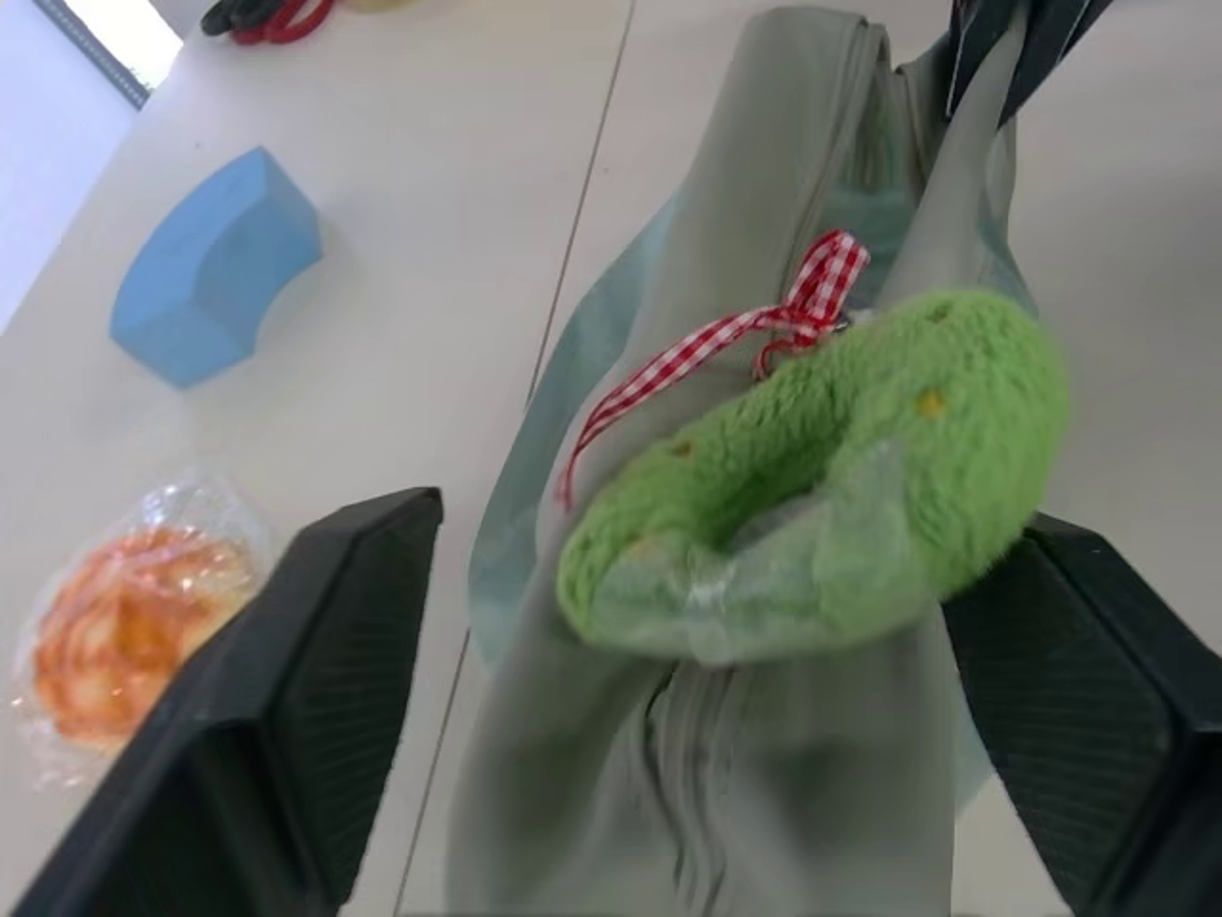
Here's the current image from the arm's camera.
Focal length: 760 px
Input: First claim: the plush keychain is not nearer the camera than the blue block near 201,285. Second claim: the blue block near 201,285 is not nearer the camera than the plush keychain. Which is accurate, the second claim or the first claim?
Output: The second claim.
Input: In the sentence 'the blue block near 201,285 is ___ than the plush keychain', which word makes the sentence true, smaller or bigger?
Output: Bigger.
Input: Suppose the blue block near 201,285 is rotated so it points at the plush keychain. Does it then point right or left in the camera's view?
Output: Right.
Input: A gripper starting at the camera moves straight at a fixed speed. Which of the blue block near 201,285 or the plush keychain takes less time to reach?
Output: The plush keychain.
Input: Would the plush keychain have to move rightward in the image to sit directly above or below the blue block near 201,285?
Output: No.
